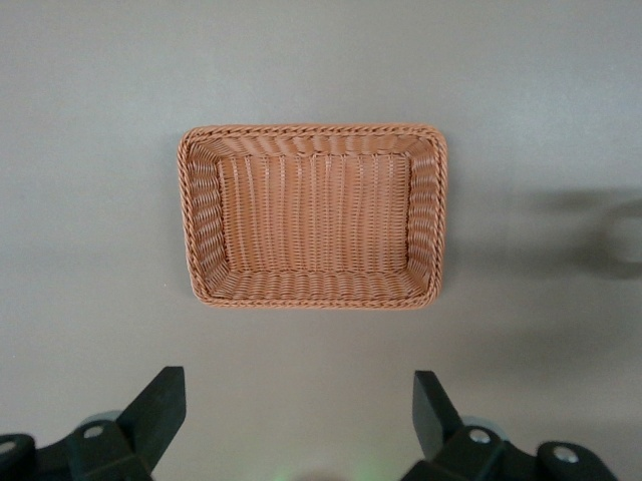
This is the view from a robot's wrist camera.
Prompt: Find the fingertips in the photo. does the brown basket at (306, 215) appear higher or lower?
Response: Higher

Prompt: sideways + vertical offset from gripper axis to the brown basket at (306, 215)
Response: 0.6 inches to the left, 2.7 inches up

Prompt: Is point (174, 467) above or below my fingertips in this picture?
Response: Below

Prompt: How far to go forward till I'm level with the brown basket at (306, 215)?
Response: 16.4 inches

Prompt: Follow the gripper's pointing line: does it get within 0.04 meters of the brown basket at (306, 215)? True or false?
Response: False

